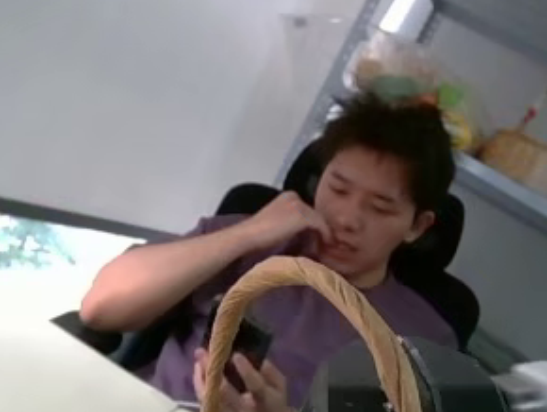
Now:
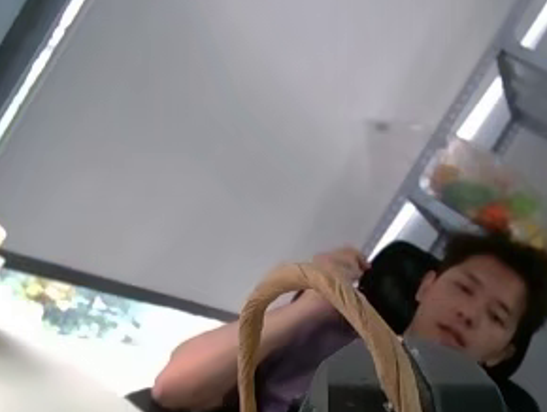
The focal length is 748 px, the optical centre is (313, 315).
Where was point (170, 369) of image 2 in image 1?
[99, 291]
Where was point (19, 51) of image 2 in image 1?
out of view
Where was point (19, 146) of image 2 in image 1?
out of view
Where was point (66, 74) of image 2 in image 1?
out of view
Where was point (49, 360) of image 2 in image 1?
out of view
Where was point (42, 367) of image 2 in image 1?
out of view
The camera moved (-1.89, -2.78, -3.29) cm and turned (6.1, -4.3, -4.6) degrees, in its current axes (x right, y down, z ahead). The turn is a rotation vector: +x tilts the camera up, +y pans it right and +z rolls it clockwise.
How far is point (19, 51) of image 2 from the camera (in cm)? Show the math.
Same point in image 1: out of view, so can't triangulate
Estimated depth ≈ 94.5 cm
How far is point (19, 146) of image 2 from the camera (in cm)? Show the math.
Same point in image 1: out of view, so can't triangulate
Estimated depth ≈ 99.0 cm
